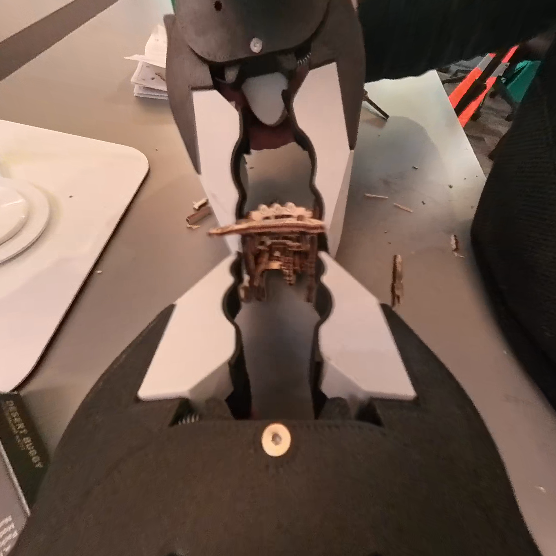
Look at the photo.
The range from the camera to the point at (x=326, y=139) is 12.4 centimetres.
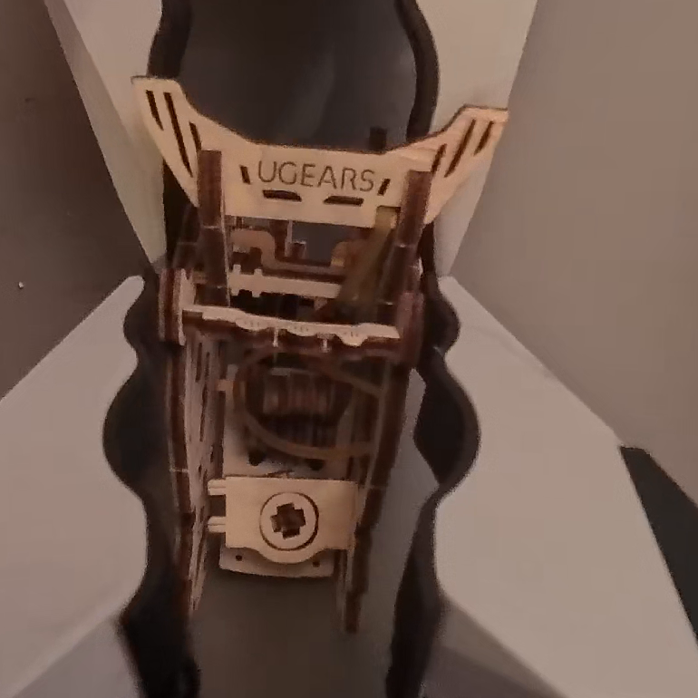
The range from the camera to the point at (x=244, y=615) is 17.5 centimetres.
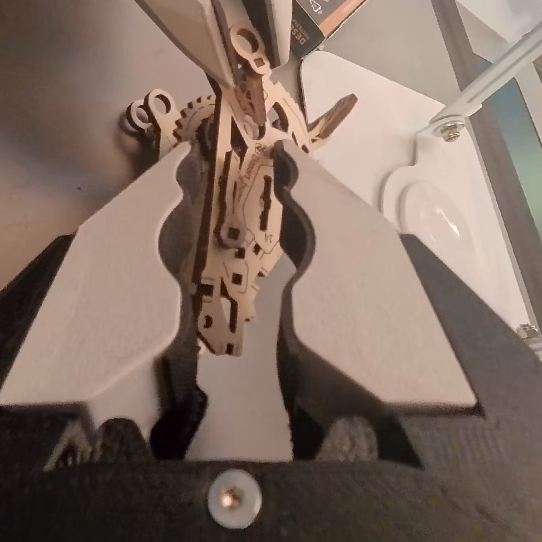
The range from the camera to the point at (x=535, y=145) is 42.6 centimetres.
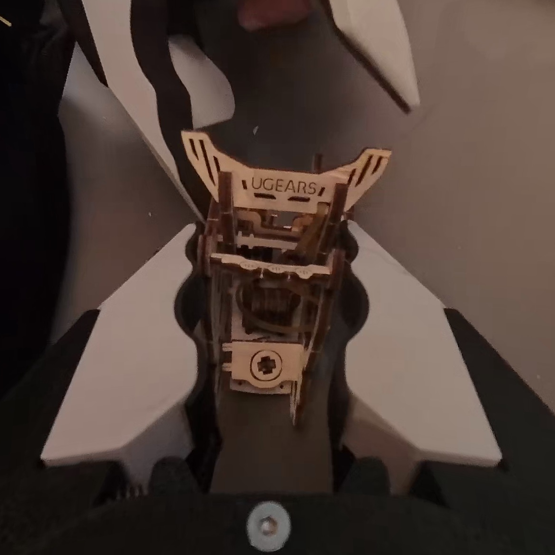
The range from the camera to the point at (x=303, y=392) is 14.8 centimetres.
